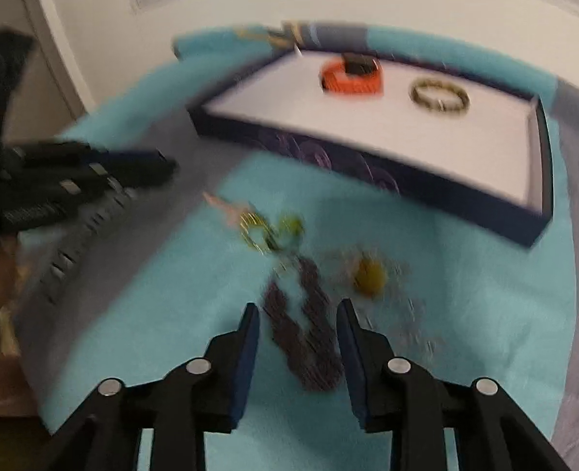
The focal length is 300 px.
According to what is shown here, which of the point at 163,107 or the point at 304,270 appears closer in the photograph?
the point at 304,270

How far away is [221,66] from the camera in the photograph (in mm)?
411

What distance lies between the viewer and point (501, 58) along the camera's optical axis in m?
0.238

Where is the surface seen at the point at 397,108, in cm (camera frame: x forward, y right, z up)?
(24.2, 9.9, 11.7)

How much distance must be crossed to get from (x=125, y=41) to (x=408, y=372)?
0.998 metres

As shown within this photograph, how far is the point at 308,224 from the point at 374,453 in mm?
130

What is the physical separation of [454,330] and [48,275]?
29.0cm

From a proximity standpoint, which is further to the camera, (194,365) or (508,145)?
(508,145)

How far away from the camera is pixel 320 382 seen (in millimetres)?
121

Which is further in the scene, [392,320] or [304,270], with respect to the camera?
[304,270]

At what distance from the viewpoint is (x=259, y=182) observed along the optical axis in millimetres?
210

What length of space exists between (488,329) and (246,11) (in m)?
0.553

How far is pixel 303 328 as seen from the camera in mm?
138

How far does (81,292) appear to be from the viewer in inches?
6.80

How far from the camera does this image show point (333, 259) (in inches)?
6.31

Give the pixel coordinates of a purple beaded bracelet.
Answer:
(308, 339)

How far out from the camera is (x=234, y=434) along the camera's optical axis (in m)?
0.110

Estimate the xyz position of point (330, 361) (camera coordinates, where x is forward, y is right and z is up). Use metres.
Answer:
(0.126, 0.018, -0.058)
